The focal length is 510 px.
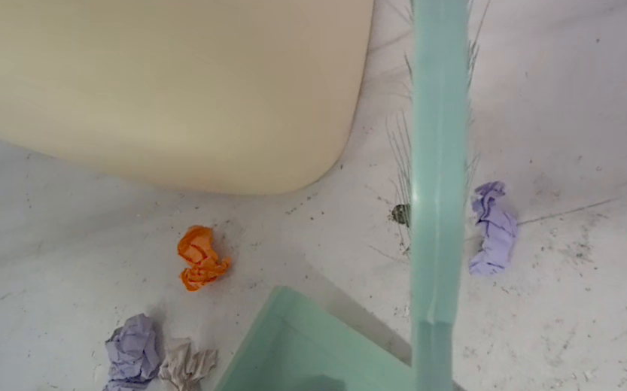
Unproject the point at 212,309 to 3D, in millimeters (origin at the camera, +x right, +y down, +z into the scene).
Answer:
(-58, 66, 328)

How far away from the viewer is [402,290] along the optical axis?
10.61 inches

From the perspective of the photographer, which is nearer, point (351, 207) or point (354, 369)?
point (354, 369)

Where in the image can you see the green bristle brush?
(437, 98)

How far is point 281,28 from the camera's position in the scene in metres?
0.232

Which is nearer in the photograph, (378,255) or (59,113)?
(59,113)

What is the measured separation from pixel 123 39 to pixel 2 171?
32.9 cm

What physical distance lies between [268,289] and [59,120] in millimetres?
141

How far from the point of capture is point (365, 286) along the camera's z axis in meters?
0.281

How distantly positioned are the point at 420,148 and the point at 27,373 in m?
0.384

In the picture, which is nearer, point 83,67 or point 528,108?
point 83,67

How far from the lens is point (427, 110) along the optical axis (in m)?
0.087

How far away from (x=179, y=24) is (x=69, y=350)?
26.3 cm

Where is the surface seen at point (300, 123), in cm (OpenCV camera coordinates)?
(-0.4, -3.3, 26.6)

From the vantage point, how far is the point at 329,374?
0.913ft

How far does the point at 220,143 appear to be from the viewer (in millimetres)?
245

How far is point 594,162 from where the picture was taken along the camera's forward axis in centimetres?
23.6

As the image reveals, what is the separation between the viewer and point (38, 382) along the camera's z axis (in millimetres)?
381
